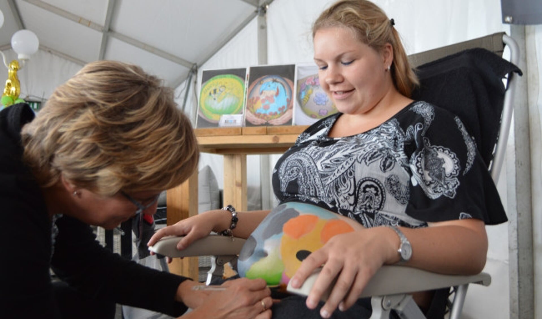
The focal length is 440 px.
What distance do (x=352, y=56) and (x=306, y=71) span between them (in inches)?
39.9

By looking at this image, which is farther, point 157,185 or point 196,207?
point 196,207

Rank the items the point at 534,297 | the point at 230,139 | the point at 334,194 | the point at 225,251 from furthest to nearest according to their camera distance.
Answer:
1. the point at 230,139
2. the point at 534,297
3. the point at 225,251
4. the point at 334,194

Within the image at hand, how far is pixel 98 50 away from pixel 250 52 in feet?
9.83

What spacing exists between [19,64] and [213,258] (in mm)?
6007

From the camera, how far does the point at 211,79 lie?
7.22 ft

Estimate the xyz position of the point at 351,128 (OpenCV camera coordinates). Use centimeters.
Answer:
(20, -8, 110)

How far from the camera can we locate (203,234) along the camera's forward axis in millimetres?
1070

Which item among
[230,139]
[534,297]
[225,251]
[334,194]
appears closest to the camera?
[334,194]

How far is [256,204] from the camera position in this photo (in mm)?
4098

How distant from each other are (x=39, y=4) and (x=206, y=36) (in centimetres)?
241

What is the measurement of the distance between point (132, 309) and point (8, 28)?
635 centimetres

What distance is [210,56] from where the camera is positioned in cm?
489

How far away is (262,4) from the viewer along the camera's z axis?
354 cm

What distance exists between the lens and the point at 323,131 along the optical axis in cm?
116

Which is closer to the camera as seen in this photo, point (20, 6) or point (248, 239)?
point (248, 239)

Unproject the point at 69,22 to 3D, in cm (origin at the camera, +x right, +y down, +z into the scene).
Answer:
(-252, -171, 548)

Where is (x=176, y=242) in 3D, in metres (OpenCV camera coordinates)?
(-0.22, 0.20, 1.05)

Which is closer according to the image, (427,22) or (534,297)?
(534,297)

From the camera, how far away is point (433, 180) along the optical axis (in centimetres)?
84

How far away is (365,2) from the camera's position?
3.49ft

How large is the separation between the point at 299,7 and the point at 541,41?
187 cm

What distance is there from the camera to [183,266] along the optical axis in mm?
1883
